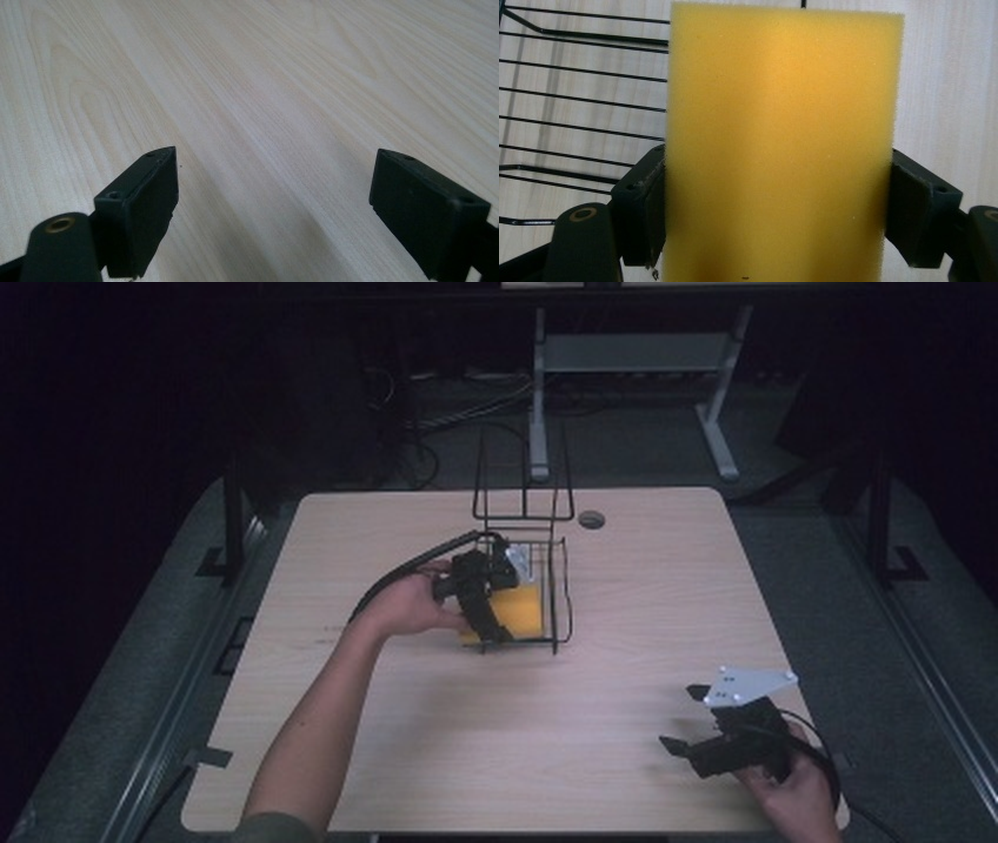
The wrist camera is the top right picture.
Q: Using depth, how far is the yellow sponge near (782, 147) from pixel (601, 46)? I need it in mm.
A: 185 mm.
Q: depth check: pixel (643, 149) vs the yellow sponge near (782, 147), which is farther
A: Pixel (643, 149).
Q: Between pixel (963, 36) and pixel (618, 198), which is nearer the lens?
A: Pixel (618, 198).
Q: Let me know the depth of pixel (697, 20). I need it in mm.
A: 67 mm.
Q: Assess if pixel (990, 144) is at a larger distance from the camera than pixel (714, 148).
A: Yes.
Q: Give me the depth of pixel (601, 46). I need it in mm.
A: 191 mm.
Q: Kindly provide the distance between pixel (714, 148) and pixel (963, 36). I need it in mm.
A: 205 mm.
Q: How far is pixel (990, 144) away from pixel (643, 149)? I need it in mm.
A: 242 mm.
